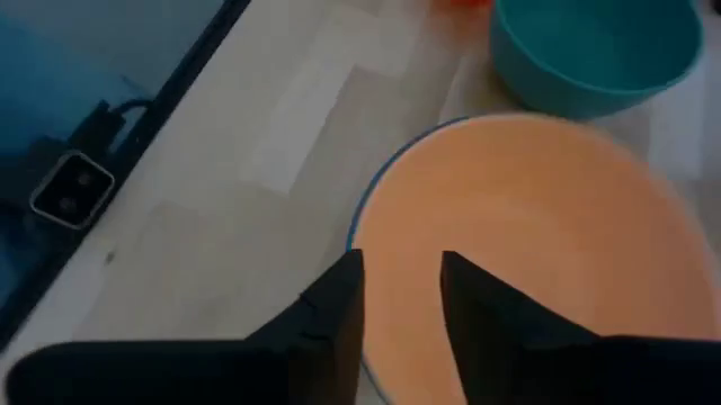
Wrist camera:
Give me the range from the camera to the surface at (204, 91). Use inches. 12.0 inches
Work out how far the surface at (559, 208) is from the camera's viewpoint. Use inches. 8.5 inches
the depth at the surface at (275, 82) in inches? 12.2 inches
